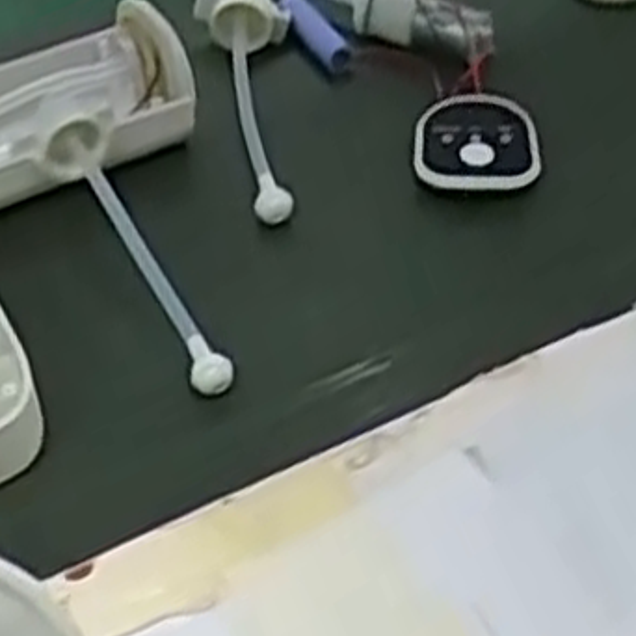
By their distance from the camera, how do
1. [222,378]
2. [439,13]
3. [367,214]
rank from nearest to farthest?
1. [222,378]
2. [367,214]
3. [439,13]

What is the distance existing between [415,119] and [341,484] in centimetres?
20.5

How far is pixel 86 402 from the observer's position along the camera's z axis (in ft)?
1.547

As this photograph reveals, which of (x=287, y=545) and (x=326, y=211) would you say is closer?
(x=287, y=545)

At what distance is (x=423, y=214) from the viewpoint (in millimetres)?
542

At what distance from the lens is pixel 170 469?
45.7 centimetres

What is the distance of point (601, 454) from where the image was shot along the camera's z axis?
0.419 meters

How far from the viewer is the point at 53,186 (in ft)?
1.725

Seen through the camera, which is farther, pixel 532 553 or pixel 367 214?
pixel 367 214

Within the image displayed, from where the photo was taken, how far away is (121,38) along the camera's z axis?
1.868 ft

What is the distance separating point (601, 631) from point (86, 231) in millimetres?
244

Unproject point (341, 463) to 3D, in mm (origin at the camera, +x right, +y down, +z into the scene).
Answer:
(7, 46, 428)

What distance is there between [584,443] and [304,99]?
0.770 ft

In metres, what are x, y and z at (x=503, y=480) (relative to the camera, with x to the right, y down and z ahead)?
(0.056, 0.049, 0.412)

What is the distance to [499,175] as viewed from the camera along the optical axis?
21.21 inches

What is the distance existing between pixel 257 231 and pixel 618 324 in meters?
0.151

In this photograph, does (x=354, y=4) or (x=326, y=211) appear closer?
(x=326, y=211)

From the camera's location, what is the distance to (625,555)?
0.398 metres

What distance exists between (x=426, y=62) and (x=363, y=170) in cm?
7.5

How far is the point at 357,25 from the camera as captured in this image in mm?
618

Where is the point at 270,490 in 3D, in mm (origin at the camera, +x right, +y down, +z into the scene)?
(-14, 53, 418)

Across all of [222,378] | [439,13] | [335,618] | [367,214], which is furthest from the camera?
[439,13]

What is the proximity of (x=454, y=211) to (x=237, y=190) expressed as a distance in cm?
8.7
